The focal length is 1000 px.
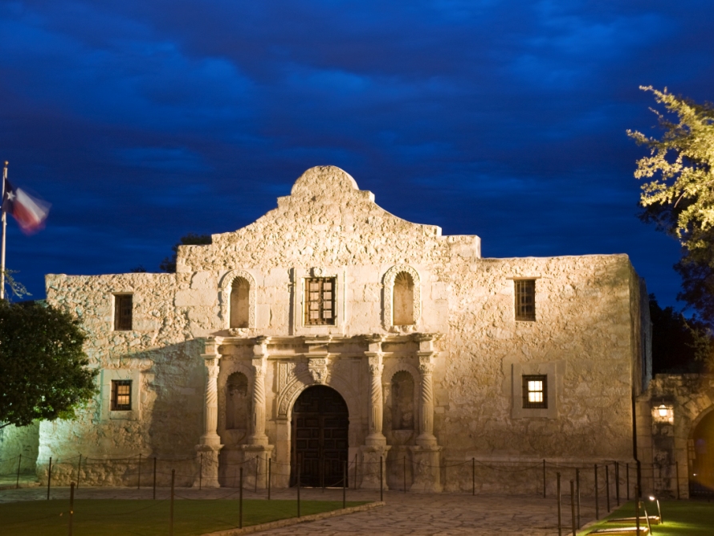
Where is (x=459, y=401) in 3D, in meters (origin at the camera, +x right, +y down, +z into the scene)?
(2.74, 3.56, 26.59)

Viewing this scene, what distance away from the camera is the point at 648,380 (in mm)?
31005

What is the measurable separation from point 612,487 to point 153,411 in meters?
13.1

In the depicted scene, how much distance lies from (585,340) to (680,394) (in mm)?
2691

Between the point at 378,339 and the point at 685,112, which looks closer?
the point at 685,112

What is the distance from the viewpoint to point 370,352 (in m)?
27.0

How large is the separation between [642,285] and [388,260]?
27.0 ft

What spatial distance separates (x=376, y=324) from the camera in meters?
27.6

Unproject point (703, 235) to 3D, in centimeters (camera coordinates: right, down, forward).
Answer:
(683, -65, 1961)

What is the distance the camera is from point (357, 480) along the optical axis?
1043 inches

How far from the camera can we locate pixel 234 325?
29.1m

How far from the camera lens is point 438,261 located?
2733cm

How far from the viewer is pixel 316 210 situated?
2855cm

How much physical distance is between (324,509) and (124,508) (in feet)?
14.3

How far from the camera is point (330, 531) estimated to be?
1658cm

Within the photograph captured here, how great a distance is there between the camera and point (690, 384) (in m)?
24.8

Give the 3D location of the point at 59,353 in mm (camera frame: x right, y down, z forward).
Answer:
(-8164, 2361, 27504)

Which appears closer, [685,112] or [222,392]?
[685,112]

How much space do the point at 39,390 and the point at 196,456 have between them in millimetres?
4670

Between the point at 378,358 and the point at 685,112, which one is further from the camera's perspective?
the point at 378,358

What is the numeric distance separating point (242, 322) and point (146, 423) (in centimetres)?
406
